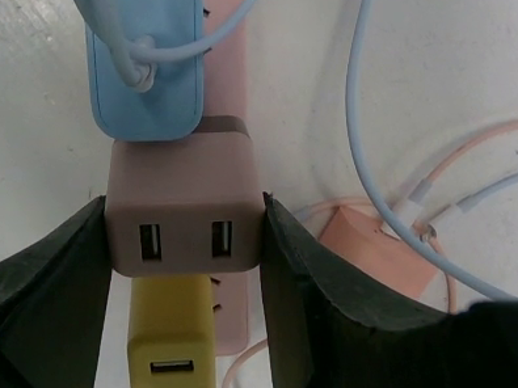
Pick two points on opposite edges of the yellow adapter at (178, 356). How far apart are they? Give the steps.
Physical span ≈ 2.5 cm
Endpoints: (129, 358), (214, 355)
Span in the image = √((214 − 129)² + (358 − 355)²) = 85 px
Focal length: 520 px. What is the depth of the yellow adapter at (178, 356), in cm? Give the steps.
Distance from the camera = focal length × physical span ÷ span in the image = 520 × 2.5 ÷ 85 = 15.3 cm
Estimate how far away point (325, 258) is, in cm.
9.6
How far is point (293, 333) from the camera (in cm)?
8.6
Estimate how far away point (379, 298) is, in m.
0.077
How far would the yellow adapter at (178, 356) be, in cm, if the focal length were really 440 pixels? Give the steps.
Distance from the camera = focal length × physical span ÷ span in the image = 440 × 2.5 ÷ 85 = 12.9 cm
